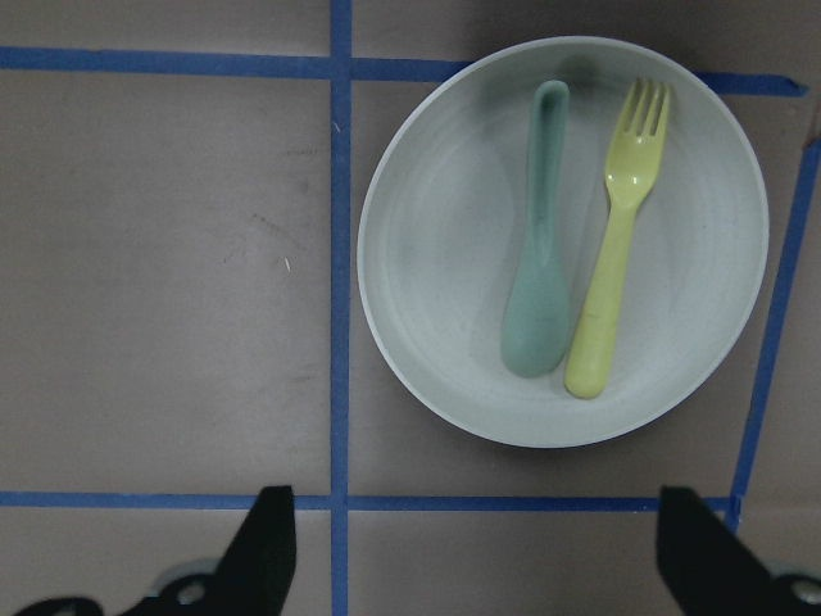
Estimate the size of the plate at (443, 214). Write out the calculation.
True size ≈ 20.2 cm
Opposite edges: (413, 392), (712, 92)
Size in pixels = sqrt((712 - 413)^2 + (392 - 92)^2) = 424 px
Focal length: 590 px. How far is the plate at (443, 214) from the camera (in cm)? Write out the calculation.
Distance from the camera = focal length * true size / size in pixels = 590 * 20.2 / 424 = 28.1 cm
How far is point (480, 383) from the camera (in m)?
0.34
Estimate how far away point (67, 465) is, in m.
0.34
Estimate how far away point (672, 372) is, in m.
0.34
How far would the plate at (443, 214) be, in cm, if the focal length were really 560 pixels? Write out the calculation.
Distance from the camera = focal length * true size / size in pixels = 560 * 20.2 / 424 = 26.7 cm
